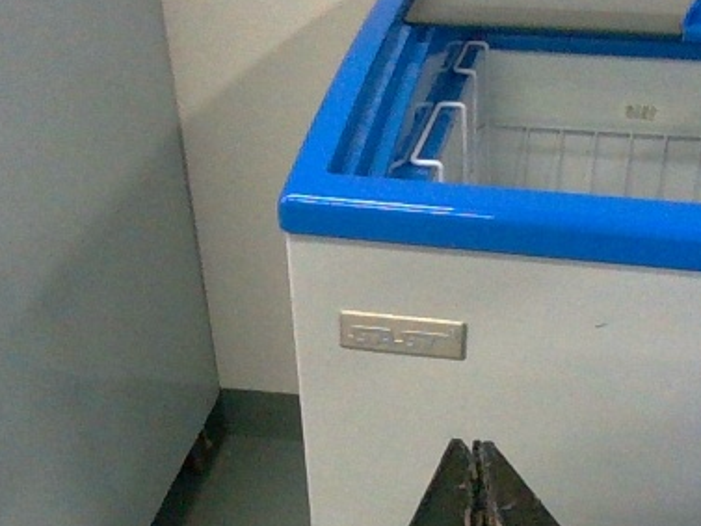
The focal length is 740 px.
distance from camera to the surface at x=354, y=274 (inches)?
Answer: roughly 15.7 in
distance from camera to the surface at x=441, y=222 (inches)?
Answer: roughly 14.6 in
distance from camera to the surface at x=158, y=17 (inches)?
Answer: roughly 37.8 in
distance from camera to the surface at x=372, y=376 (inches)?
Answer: roughly 16.9 in
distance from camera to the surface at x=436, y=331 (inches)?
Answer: roughly 15.9 in
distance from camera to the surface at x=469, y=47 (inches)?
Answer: roughly 30.0 in
